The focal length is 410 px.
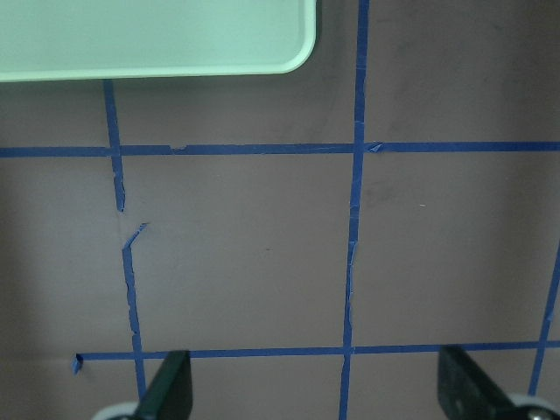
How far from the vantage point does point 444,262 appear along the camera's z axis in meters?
0.45

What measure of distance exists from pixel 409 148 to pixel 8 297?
0.46 meters

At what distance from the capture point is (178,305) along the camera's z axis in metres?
0.46

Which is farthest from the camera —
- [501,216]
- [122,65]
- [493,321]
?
[493,321]

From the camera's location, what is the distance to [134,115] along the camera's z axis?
39.4cm

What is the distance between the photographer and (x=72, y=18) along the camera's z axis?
0.37 metres

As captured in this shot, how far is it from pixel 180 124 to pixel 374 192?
20.9 cm

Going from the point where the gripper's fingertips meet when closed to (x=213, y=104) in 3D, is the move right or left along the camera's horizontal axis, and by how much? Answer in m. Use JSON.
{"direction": "left", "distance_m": 0.077}

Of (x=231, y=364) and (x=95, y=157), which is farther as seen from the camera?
(x=231, y=364)

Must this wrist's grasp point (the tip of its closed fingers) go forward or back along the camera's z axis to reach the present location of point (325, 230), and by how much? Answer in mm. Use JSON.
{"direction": "forward", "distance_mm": 276}

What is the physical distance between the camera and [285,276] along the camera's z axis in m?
0.45

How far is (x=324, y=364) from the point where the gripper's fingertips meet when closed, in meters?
0.35

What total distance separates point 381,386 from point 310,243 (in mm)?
209

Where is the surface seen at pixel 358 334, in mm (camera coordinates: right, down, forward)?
(90, 144, 475)

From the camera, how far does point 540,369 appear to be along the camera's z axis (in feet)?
1.64

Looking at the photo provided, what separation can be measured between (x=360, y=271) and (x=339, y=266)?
0.03 meters

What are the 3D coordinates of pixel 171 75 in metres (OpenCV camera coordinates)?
(-0.099, -0.123, 0.368)

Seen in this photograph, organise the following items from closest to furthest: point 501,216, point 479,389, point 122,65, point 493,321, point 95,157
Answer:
point 479,389 < point 122,65 < point 95,157 < point 501,216 < point 493,321

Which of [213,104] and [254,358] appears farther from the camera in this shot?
[254,358]

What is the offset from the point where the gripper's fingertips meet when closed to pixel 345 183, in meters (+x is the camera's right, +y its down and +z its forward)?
(0.054, -0.087, 0.262)

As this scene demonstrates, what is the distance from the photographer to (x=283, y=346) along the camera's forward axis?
47.5cm

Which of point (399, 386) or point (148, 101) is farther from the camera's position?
point (399, 386)

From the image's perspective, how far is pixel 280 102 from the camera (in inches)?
15.61

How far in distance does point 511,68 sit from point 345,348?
0.35m

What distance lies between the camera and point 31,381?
0.48 meters

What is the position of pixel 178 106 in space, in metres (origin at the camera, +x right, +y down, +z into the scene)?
(-0.099, -0.102, 0.393)

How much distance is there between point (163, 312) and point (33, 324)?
14.6 centimetres
